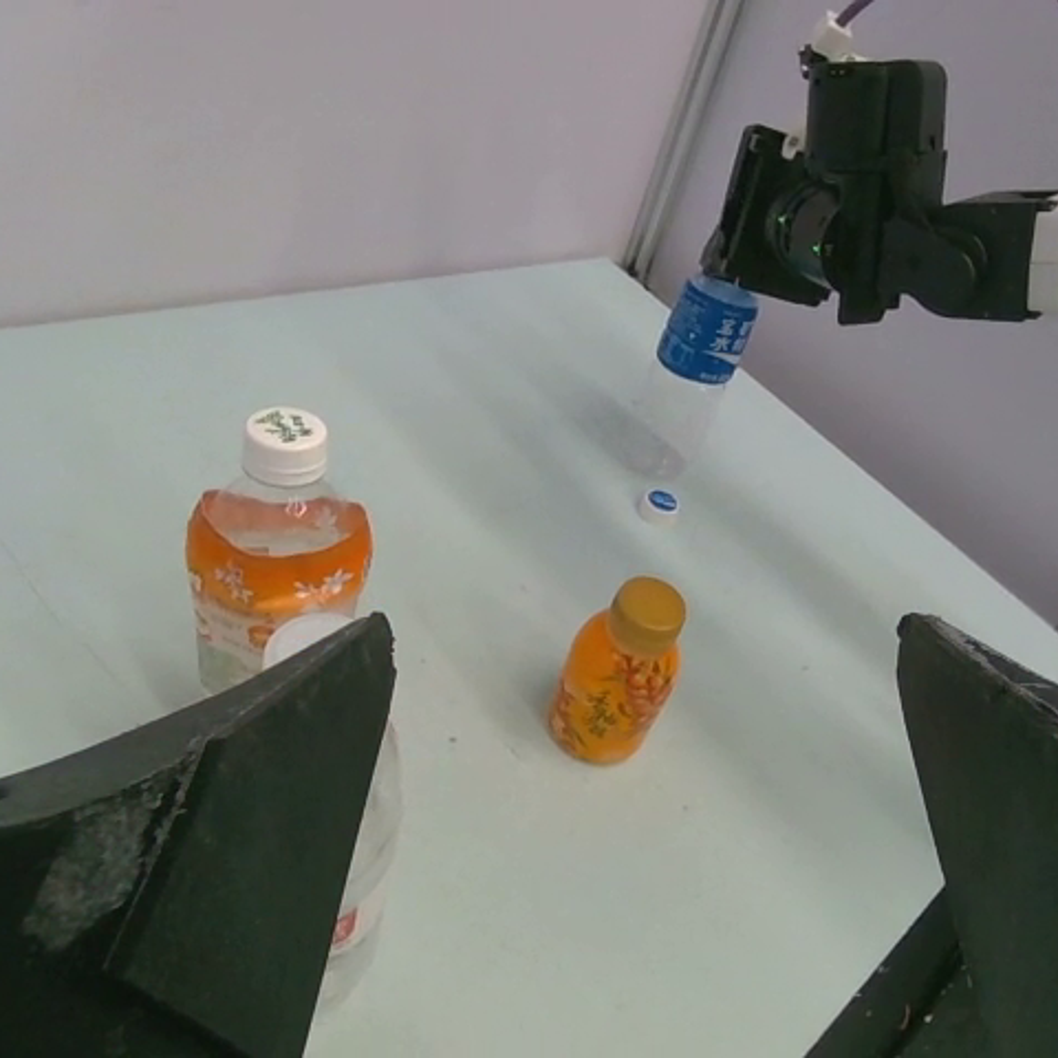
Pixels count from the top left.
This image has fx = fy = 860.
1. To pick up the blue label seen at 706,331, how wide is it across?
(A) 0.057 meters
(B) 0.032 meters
(A) 0.057 meters
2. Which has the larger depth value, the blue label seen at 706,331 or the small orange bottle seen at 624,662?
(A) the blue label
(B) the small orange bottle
(A) the blue label
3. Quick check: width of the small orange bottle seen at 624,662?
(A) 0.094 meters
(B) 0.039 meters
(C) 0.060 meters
(C) 0.060 meters
